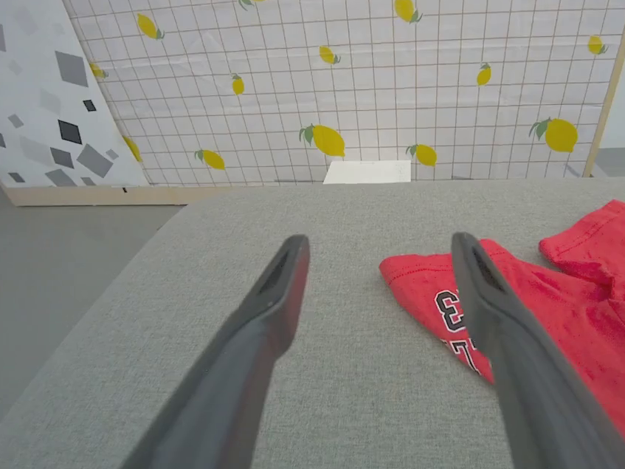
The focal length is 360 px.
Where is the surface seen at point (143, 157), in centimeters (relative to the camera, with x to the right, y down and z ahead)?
(-48.2, -22.4, 110.7)

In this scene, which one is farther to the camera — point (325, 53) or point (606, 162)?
point (606, 162)

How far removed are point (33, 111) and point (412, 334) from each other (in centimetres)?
125.0

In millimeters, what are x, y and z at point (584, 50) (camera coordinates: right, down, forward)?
(581, -398, 672)

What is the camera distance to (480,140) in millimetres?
848

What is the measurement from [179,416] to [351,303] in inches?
9.47

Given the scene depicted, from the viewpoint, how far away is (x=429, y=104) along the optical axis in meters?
0.822

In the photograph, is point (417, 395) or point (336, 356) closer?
point (417, 395)

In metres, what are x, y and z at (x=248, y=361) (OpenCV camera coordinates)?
(-0.012, 0.024, 0.071)

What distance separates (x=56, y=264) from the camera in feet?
3.555

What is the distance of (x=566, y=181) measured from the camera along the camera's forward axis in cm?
39.2

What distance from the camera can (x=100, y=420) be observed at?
26.7 centimetres

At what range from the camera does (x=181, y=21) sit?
2.732 ft

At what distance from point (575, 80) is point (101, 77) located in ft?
3.773

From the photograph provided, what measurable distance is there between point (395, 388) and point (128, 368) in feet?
0.665

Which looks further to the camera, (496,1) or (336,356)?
(496,1)

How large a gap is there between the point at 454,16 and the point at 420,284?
2.263 ft

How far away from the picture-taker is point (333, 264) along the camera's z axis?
333mm

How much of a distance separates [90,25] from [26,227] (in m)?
0.719

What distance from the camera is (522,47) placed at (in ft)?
2.292

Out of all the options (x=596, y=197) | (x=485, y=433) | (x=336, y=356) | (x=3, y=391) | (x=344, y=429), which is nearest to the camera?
(x=485, y=433)

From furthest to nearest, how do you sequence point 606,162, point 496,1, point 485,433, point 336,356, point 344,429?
point 606,162, point 496,1, point 336,356, point 344,429, point 485,433

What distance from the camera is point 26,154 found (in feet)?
3.923
